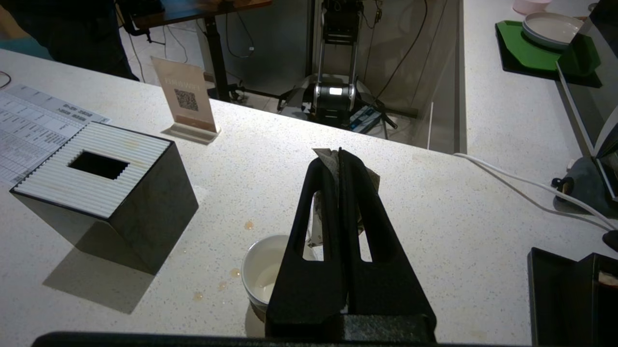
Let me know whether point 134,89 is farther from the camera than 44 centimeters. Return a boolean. true
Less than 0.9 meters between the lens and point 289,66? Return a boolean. false
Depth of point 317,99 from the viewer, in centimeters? about 144.8 centimeters
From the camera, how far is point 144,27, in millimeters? about 1120 millimeters
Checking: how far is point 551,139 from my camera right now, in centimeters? about 65.4 centimeters
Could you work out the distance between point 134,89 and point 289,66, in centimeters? about 120.5 centimeters
